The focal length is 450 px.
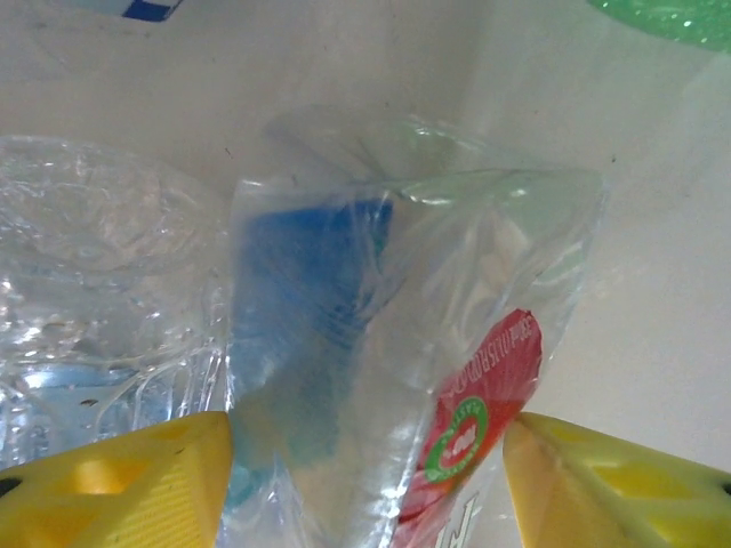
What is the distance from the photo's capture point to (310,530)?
9.3cm

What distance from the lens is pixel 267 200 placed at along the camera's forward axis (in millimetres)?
96

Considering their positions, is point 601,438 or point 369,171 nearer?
point 601,438

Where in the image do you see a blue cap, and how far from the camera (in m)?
(306, 280), 0.085 m

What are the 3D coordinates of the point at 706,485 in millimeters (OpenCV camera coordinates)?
(49, 30, 63)

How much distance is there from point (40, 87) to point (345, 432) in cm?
10.8

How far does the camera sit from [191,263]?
0.379 feet

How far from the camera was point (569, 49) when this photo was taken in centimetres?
8.6

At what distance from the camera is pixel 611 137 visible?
0.092 meters

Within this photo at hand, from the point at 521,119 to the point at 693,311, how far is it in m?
0.062

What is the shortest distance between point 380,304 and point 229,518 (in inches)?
2.67

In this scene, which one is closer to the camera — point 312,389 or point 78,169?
point 312,389

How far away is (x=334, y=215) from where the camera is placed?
83 millimetres

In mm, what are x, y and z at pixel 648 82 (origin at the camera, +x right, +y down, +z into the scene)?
(55, -37, 86)

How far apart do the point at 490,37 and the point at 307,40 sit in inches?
1.46

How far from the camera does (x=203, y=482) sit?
79mm

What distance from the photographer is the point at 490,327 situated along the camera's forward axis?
0.270ft
